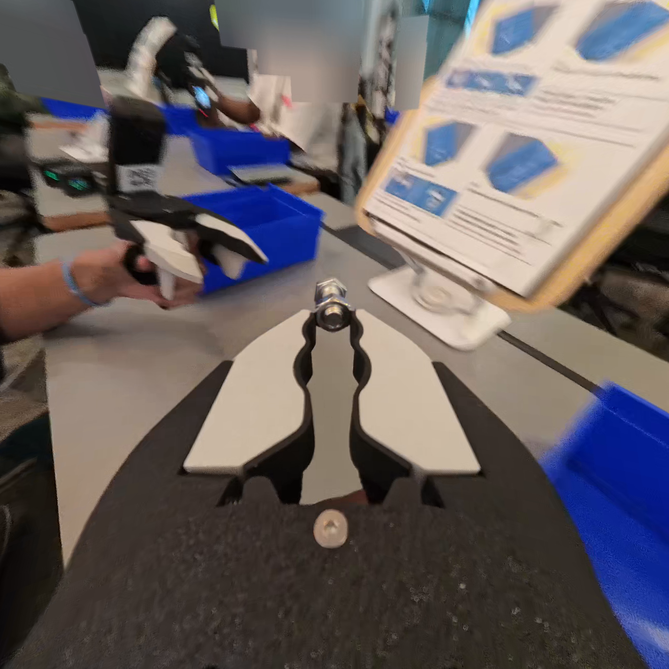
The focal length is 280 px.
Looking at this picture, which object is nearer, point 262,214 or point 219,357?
point 219,357

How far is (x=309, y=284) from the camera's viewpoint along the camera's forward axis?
546 millimetres

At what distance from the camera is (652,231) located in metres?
1.24

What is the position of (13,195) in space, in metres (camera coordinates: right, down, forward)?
(-2.827, -1.227, 2.474)

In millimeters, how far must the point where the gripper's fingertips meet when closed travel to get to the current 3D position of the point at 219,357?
301

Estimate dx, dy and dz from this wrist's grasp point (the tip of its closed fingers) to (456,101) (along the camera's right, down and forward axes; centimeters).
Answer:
(16.8, -31.1, 24.3)

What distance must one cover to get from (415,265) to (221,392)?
53.0cm

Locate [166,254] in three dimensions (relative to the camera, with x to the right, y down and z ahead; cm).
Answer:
(-14.1, -6.7, 23.5)

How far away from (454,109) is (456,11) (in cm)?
727.3

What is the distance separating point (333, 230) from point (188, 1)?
379.3cm

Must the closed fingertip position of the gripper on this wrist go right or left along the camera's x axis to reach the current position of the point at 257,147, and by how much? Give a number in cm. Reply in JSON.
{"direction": "left", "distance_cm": 26.0}

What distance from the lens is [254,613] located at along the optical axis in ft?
0.13

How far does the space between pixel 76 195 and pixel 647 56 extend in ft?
3.47

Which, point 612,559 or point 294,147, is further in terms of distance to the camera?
point 294,147

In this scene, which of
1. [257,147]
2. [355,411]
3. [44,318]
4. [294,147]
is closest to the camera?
[355,411]

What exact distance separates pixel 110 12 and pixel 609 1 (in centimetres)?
400.7

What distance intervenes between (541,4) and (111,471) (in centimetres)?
71.1

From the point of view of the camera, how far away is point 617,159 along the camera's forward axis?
0.28m

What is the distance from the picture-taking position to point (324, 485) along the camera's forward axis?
0.28 m

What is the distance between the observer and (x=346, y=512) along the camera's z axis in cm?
5.1

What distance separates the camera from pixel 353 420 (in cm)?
7.4

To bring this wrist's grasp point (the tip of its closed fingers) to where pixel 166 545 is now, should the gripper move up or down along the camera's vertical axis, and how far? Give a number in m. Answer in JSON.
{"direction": "down", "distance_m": 0.045}

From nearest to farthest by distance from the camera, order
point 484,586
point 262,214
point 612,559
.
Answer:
point 484,586, point 612,559, point 262,214

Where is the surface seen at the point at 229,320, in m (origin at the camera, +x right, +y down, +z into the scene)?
(-0.169, -0.022, 0.453)

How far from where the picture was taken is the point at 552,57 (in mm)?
322

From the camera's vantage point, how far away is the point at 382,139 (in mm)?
1178

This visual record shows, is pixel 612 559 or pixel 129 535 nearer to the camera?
pixel 129 535
